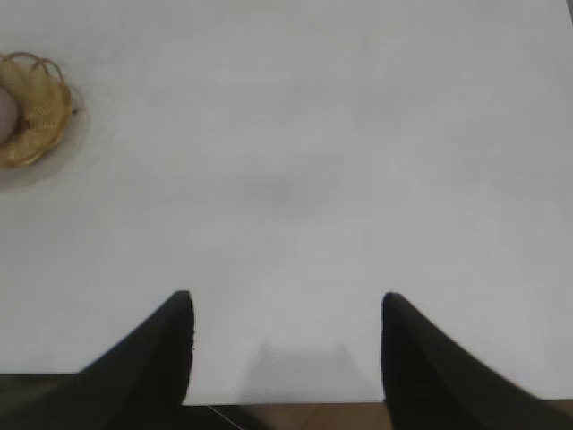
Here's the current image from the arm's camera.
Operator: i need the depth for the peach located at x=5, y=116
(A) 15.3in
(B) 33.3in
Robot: (A)
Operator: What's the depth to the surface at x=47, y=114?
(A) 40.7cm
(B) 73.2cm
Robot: (A)
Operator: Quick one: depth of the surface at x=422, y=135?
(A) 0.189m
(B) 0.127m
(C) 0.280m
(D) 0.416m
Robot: (D)
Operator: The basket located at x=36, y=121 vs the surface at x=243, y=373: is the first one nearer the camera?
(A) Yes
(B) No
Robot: (B)
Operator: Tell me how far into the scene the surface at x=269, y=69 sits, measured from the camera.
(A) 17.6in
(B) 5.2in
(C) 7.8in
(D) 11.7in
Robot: (A)
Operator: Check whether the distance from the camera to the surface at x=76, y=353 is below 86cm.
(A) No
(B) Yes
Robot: (B)
